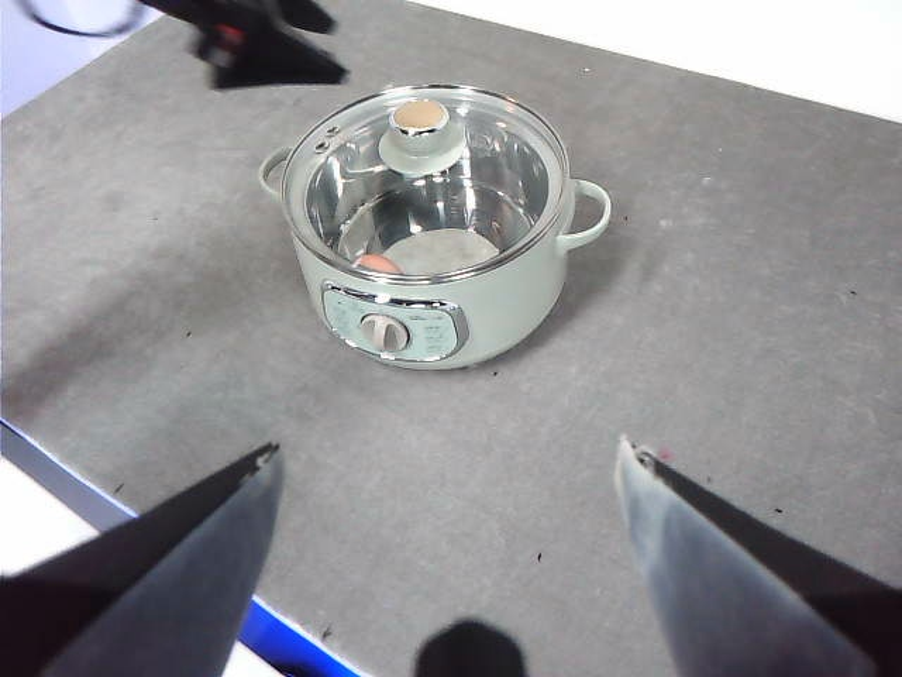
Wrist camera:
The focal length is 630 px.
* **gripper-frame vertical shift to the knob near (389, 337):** 4.3 in down.
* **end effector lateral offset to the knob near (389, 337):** 2.2 in left.
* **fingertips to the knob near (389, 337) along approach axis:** 13.8 in.
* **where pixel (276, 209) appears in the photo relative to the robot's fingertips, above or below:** Above.
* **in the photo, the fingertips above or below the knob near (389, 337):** Below.
